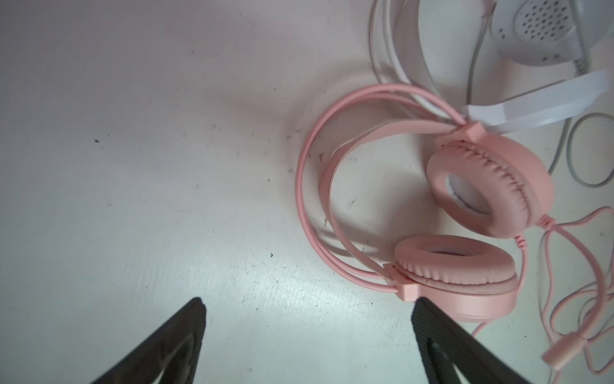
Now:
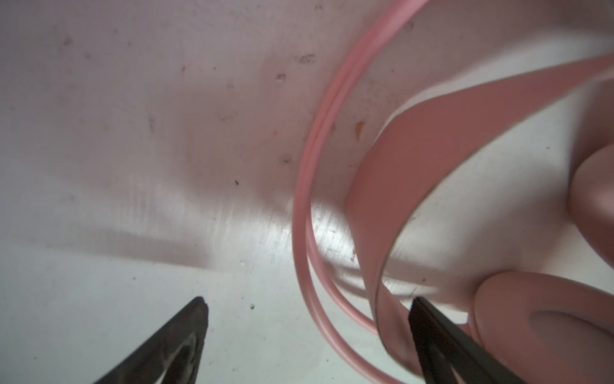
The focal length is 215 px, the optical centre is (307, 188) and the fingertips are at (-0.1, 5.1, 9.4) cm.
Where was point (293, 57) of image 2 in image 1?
[293, 130]
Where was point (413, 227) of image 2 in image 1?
[354, 206]
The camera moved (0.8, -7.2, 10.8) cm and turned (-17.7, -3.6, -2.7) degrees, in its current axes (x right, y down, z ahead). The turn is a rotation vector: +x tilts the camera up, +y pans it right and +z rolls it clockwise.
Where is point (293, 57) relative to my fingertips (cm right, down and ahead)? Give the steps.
Match in image 1: (293, 130)
Lens distortion: small
With the camera's turn undone = (293, 130) rotated by (17.7, 3.6, 2.7) degrees = (310, 49)
Parallax in x = 310 - 293 = 17 px
Pixels from centre = 310 - 307 = 3 px
Depth = (focal length × move right - pixels from centre × move ahead) / parallax = (215 × 0.8 - 3 × 10.8) / 17 = (172 - 32.4) / 17 = 139.6 / 17 = 8.2 cm
Right of the camera ≈ -0.6 cm
Down from the camera ≈ -4.7 cm
Offset = (right, down, depth) - fingertips = (-0.6, -4.7, 8.2) - (-0.1, 5.1, 9.4) = (-0.5, -9.8, -1.2) cm
Between the fingers? no
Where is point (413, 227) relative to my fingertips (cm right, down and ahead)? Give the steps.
Match in image 1: (354, 206)
Lens distortion: small
With the camera's turn undone = (354, 206) rotated by (17.7, 3.6, 2.7) degrees = (370, 141)
Parallax in y = 141 - 227 = -86 px
Pixels from centre = 141 - 188 = -47 px
Depth = (focal length × move down - pixels from centre × move ahead) / parallax = (215 × (-7.2) - (-47) × 10.8) / (-86) = (-1548 - (-507.6)) / (-86) = -1040.4 / (-86) = 12.1 cm
Right of the camera ≈ 6.0 cm
Down from the camera ≈ 2.0 cm
Offset = (right, down, depth) - fingertips = (6.0, 2.0, 12.1) - (-0.1, 5.1, 9.4) = (6.1, -3.1, 2.7) cm
Between the fingers? no
